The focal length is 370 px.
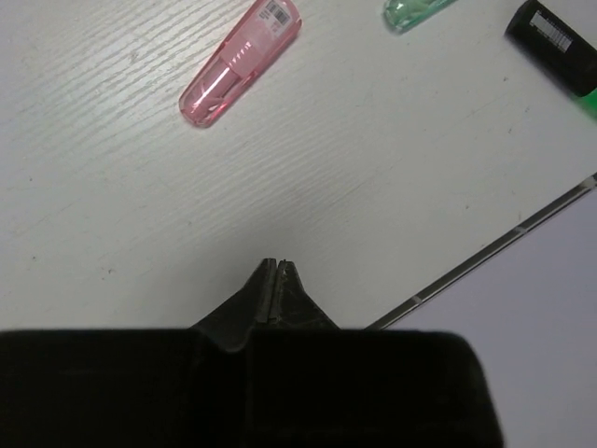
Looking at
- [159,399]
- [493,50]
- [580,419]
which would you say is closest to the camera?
[159,399]

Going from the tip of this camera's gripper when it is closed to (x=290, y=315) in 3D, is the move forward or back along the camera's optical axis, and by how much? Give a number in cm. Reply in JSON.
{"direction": "back", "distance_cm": 6.2}

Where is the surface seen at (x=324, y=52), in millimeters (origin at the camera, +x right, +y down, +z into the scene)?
(20, -105, 218)

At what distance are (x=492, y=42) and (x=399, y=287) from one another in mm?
175

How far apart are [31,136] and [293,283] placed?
178 millimetres

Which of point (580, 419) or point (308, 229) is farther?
point (580, 419)

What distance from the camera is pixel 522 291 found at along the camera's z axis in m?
0.285

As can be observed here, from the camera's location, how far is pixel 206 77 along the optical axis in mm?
201

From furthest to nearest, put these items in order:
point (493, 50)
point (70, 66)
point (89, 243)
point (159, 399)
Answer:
point (493, 50)
point (89, 243)
point (70, 66)
point (159, 399)

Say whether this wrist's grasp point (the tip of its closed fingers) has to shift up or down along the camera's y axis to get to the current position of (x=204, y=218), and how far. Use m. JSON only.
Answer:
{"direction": "up", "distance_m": 0.022}

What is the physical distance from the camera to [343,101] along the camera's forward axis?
227 mm

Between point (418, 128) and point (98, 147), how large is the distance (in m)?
0.197

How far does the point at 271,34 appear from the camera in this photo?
197 millimetres

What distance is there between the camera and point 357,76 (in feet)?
0.739

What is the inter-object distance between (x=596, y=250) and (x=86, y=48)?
38.6 cm

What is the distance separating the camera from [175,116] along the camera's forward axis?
20.9 cm

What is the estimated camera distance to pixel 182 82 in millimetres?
206

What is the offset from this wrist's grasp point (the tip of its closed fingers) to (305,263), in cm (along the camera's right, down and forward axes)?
(1.5, 0.7, 9.6)

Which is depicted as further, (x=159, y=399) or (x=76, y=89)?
(x=76, y=89)

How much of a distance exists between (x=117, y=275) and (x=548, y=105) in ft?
1.025

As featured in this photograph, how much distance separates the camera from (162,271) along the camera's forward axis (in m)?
0.227

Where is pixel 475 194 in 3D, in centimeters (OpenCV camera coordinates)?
(13.1, -2.4, 26.0)

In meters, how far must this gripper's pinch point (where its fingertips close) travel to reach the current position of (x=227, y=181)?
0.093

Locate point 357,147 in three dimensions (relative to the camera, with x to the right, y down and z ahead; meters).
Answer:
(0.043, -0.051, 0.235)

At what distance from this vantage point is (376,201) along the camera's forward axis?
24.6cm

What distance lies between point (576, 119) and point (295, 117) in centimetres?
21.0

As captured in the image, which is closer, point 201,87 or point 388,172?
point 201,87
